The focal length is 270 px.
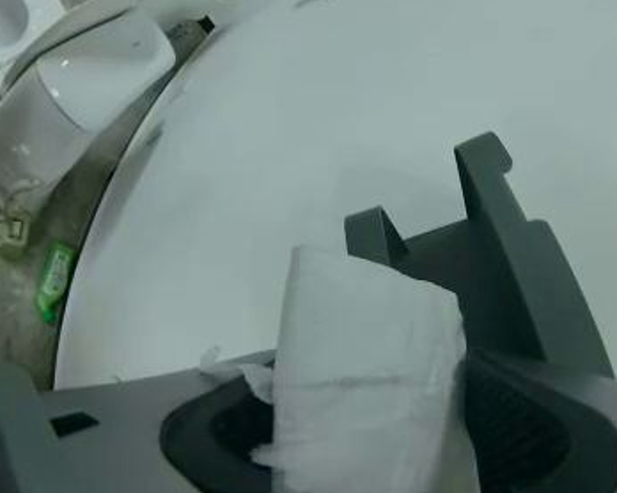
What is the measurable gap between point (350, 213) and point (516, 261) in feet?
0.61

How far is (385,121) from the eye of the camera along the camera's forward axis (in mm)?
282

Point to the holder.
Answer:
[499, 256]

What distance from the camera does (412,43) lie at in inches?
12.80

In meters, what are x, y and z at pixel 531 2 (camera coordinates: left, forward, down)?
(-0.330, 0.225, -0.398)

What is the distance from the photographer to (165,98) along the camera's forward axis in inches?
39.62

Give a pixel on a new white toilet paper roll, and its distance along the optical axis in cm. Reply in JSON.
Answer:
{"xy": [366, 440], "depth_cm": 6.6}

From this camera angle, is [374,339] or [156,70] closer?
[374,339]

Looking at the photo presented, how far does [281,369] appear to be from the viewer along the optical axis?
7.5cm

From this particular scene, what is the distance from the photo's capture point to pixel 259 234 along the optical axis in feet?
1.05

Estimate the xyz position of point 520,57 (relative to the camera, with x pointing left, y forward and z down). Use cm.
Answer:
(-24.1, 20.6, -23.0)

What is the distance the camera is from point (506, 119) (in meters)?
0.19

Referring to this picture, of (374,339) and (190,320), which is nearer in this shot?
(374,339)

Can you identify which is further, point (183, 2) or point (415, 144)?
point (183, 2)

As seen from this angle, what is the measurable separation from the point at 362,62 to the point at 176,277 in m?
0.43

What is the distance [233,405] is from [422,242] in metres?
0.18

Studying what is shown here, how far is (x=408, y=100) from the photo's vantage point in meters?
0.28

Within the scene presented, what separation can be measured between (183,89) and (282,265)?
0.98 m

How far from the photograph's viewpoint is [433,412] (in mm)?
70
